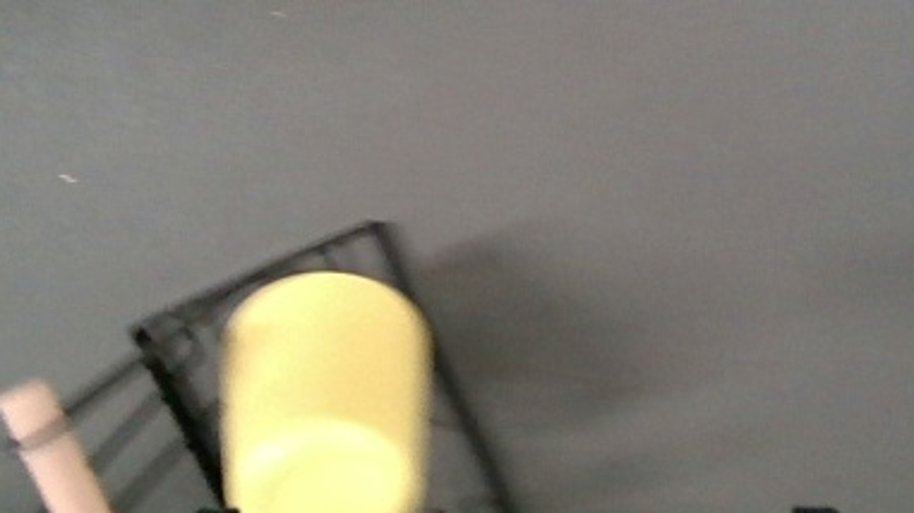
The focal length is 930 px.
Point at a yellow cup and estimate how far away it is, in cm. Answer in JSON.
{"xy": [327, 348], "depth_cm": 31.5}
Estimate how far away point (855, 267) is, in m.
0.43
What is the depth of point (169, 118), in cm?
42.7
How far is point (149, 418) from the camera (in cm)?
45.6
